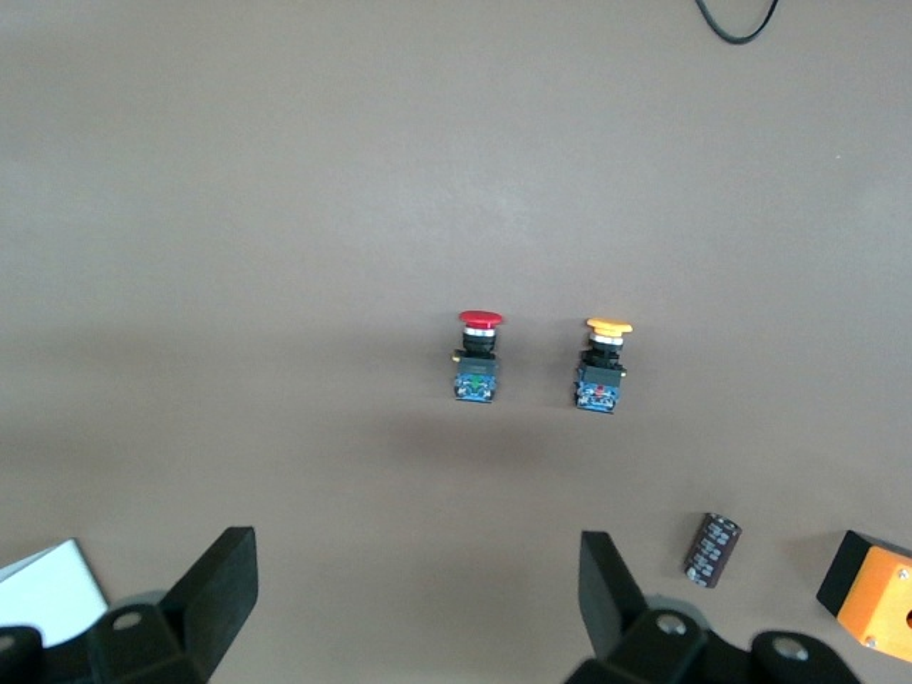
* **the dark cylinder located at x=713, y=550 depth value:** 49.6 cm
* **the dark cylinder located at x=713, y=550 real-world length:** 6.5 cm
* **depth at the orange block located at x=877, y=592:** 46.5 cm
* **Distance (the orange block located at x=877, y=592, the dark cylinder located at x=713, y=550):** 13.1 cm
